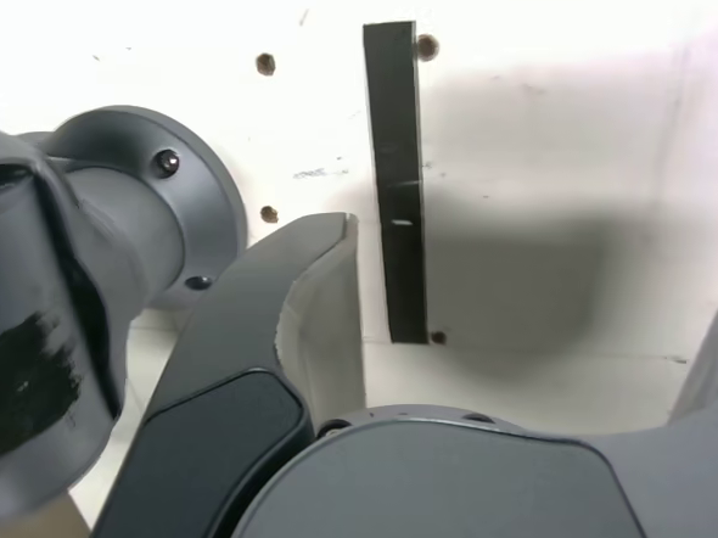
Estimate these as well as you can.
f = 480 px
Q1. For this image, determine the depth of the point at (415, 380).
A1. 25.9 cm

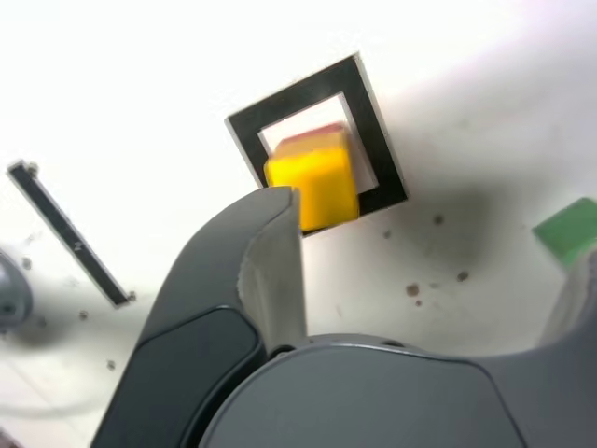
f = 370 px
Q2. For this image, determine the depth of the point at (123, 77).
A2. 25.1 cm

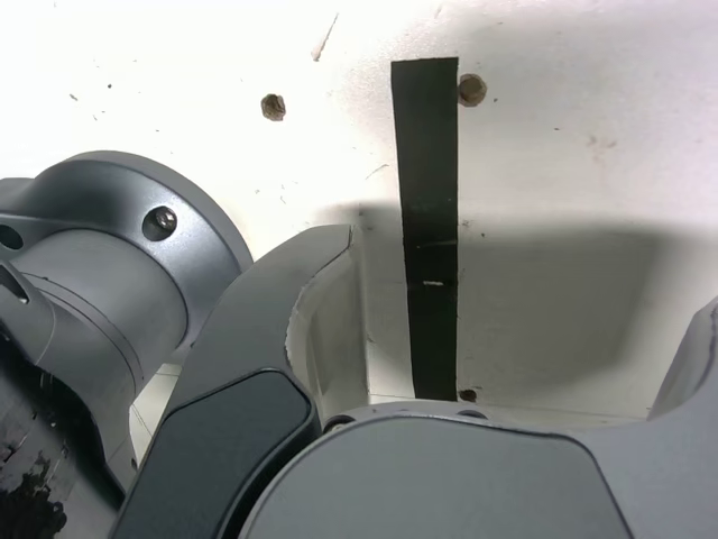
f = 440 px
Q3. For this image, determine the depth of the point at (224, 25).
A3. 13.5 cm

